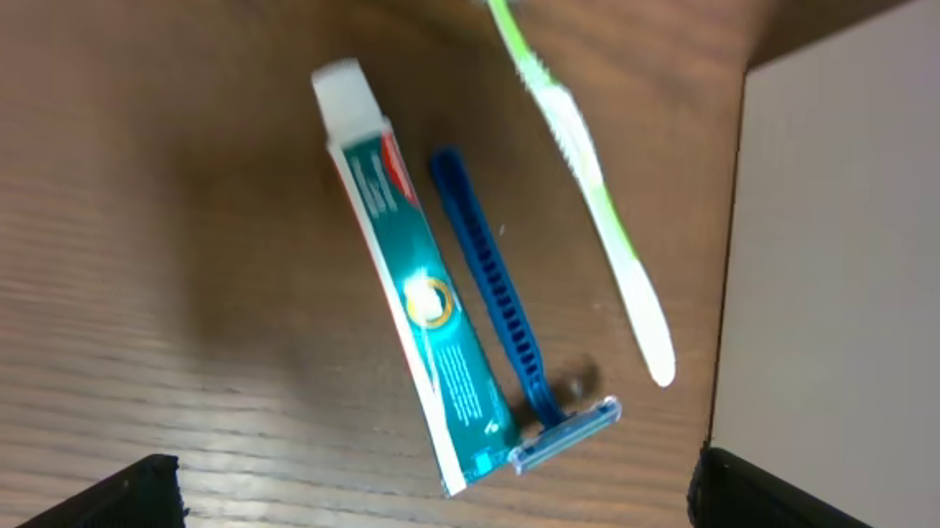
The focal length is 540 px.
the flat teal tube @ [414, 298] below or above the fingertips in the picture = above
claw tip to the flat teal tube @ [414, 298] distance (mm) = 79
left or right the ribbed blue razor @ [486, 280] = right
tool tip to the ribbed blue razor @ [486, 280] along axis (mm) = 97
